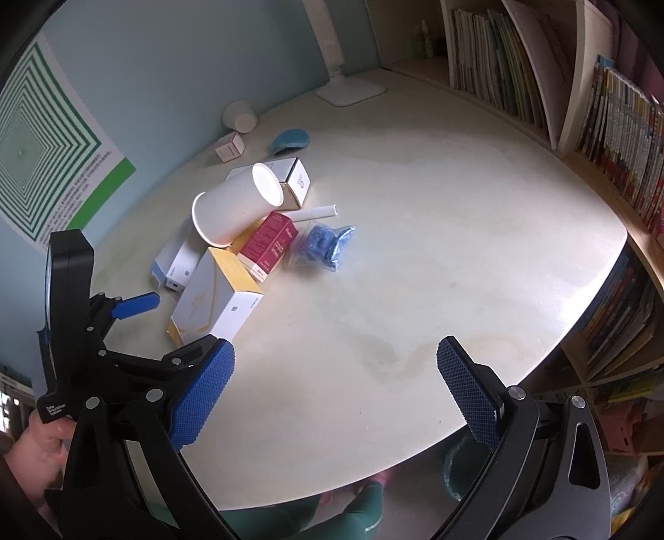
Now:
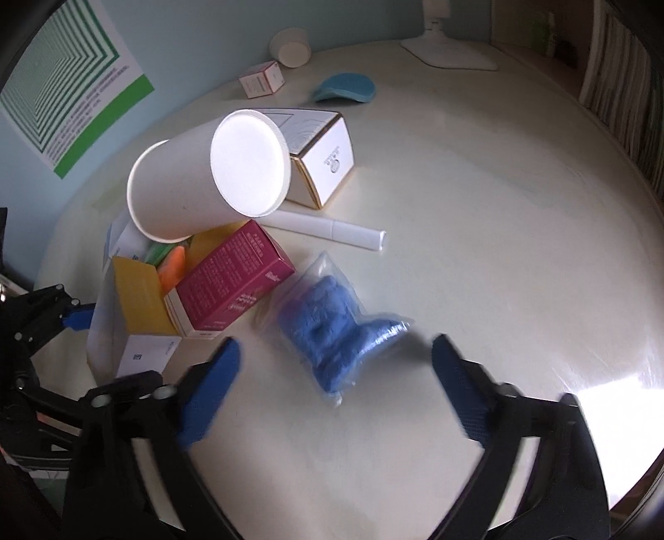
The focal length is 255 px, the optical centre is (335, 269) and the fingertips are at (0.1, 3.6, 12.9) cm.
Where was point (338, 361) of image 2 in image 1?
[331, 249]
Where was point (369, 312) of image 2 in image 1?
[338, 228]
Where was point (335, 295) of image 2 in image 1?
[322, 228]
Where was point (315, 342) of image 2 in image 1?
[319, 248]
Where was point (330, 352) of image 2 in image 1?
[327, 248]
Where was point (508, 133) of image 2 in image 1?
[398, 134]
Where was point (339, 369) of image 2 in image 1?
[333, 251]
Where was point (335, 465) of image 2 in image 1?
[351, 313]
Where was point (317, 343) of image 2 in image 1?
[320, 248]
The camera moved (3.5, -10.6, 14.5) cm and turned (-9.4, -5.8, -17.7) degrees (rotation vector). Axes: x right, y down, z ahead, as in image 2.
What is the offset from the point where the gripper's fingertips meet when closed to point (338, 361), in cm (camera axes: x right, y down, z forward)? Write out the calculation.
Match in image 1: (331, 249)
Lens distortion: small
Without the rotation = (331, 249) rotated by (9.4, 5.8, 17.7) degrees = (370, 210)
Disparity in y = 210 − 361 = -151 px
Pixels from centre = 210 − 269 = -59 px
Depth = (focal length × move down − pixels from centre × move ahead) ÷ disparity = (255 × (-10.6) − (-59) × 14.5) ÷ (-151) = (-2703 − (-855.5)) ÷ (-151) = -1847.5 ÷ (-151) = 12.2 cm
Right of the camera ≈ 0.1 cm
Down from the camera ≈ 4.6 cm
Offset = (right, down, depth) − fingertips = (0.1, 4.6, 12.2) − (0.1, 3.6, 12.9) = (0.0, 1.0, -0.7) cm
Between the fingers? yes
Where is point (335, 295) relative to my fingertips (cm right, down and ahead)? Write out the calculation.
Match in image 1: (322, 228)
Lens distortion: small
Without the rotation = (322, 228) rotated by (9.4, 5.8, 17.7) degrees = (368, 186)
Disparity in y = 186 − 295 = -109 px
Pixels from centre = 186 − 269 = -83 px
Depth = (focal length × move down − pixels from centre × move ahead) ÷ disparity = (255 × (-10.6) − (-83) × 14.5) ÷ (-109) = (-2703 − (-1203.5)) ÷ (-109) = -1499.5 ÷ (-109) = 13.8 cm
Right of the camera = (x − centre x) × depth ÷ focal length = (335 − 335) × 13.8 ÷ 255 = 0.0 cm
Down from the camera = (y − centre y) × depth ÷ focal length = (295 − 269) × 13.8 ÷ 255 = 1.4 cm
Offset = (right, down, depth) − fingertips = (0.0, 1.4, 13.8) − (0.1, 3.6, 12.9) = (-0.1, -2.2, 0.9) cm
Between the fingers? no
